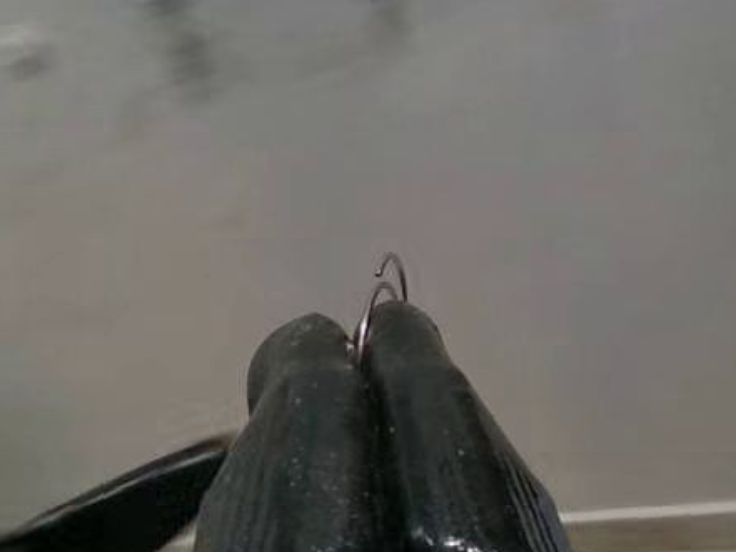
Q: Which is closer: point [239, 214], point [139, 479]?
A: point [139, 479]
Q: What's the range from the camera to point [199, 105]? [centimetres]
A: ~82.5 centimeters
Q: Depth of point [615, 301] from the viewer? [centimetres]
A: ~83.4 centimeters
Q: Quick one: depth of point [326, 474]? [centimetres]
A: ~5.9 centimeters
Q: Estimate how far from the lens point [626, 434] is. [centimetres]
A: ~89.1 centimeters
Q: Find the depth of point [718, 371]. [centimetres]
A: ~83.8 centimeters
